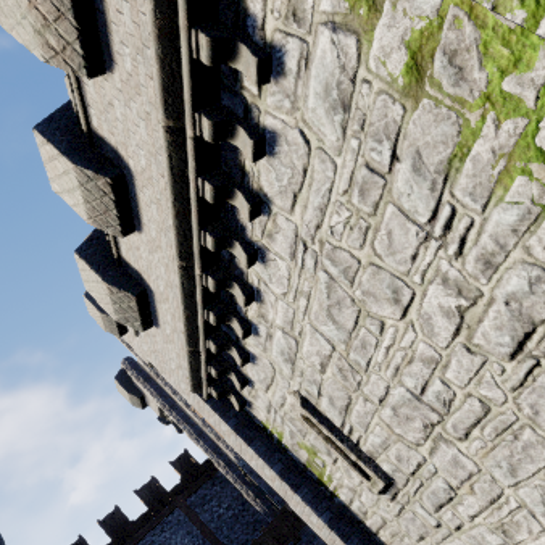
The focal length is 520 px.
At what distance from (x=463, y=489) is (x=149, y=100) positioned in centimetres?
685

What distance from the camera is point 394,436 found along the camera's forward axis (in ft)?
25.2

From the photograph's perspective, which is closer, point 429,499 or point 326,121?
point 326,121

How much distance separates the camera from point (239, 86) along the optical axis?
6.34 metres

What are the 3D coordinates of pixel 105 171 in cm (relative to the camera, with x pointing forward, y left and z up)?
(875, 258, 155)

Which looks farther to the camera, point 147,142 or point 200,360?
point 200,360

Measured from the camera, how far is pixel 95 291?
1196cm

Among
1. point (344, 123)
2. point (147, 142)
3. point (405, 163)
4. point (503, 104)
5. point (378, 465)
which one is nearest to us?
point (503, 104)

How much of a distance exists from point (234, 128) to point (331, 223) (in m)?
1.67

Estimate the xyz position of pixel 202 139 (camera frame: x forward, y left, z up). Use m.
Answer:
(6.96, 0.86, 1.68)

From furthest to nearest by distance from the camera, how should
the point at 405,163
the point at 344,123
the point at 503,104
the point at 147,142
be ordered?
1. the point at 147,142
2. the point at 344,123
3. the point at 405,163
4. the point at 503,104

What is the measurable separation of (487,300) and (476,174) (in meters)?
1.34

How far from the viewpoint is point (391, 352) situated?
668 centimetres

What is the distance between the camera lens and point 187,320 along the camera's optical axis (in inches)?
402

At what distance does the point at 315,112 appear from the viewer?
559cm

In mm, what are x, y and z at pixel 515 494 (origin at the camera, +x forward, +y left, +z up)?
(6169, -3155, -2892)

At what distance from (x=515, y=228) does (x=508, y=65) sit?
135 centimetres

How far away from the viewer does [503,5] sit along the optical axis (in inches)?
142

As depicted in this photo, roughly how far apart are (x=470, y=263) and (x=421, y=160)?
112cm

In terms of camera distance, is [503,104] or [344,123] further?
[344,123]

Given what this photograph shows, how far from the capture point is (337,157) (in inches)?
223

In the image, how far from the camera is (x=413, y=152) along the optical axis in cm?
485

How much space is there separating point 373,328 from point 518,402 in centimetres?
206
